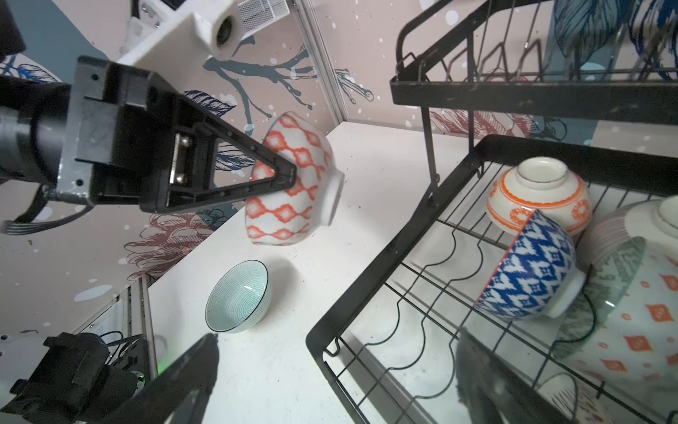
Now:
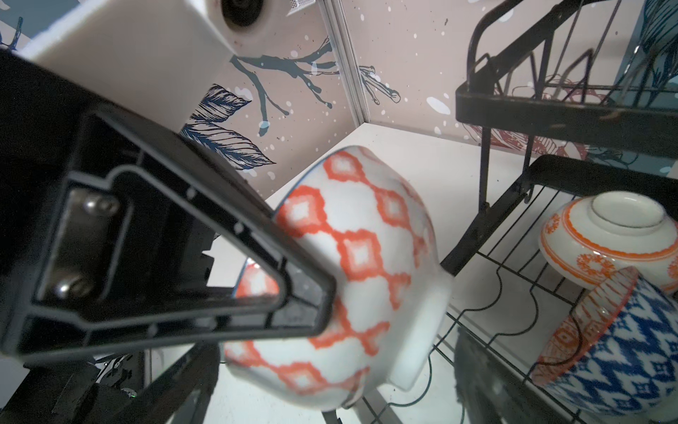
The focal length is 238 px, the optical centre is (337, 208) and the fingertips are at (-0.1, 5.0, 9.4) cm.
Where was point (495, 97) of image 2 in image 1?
[414, 82]
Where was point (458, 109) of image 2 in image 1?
[393, 95]
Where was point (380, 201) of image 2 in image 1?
[308, 136]
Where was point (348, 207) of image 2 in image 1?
[294, 139]
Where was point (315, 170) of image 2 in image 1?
[276, 123]
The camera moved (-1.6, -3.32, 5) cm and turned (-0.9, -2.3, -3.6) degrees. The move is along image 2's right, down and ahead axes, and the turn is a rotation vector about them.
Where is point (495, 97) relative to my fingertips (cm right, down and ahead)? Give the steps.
Same point in image 1: (414, 82)
Lens distortion: small
Corrected for the turn = (414, 82) rotated by (0.9, 2.3, 3.6) degrees = (434, 81)
Shift in x = 434 - 495 = -61 px
Pixels from centre = 434 - 337 = 97 px
Depth = (focal length × move right - pixels from centre × move ahead) / shift = (238 × (-1.6) - 97 × 5) / (-61) = (-380.8 - 485) / (-61) = -865.8 / (-61) = 14.2 cm
Right of the camera ≈ 9.4 cm
Down from the camera ≈ -6.2 cm
From the fingertips = (right, down, depth) - fingertips = (9.4, -6.2, 14.2) - (-0.1, 5.0, 9.4) = (9.5, -11.2, 4.8) cm
If I closed now, would that point be between the fingertips? no
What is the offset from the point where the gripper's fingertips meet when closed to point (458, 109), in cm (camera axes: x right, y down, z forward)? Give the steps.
Same point in image 1: (393, 95)
Lens distortion: small
Corrected for the turn = (393, 95) rotated by (0.9, 2.3, 3.6) degrees = (411, 93)
Shift in x = 411 - 458 = -47 px
Pixels from centre = 411 - 337 = 74 px
Depth = (focal length × move right - pixels from centre × move ahead) / shift = (238 × (-1.6) - 74 × 5) / (-47) = (-380.8 - 370) / (-47) = -750.8 / (-47) = 16.0 cm
Right of the camera ≈ 8.1 cm
Down from the camera ≈ -6.3 cm
From the fingertips = (right, down, depth) - fingertips = (8.1, -6.3, 16.0) - (-0.1, 5.0, 9.4) = (8.2, -11.3, 6.6) cm
If I closed now, would that point be between the fingertips? no
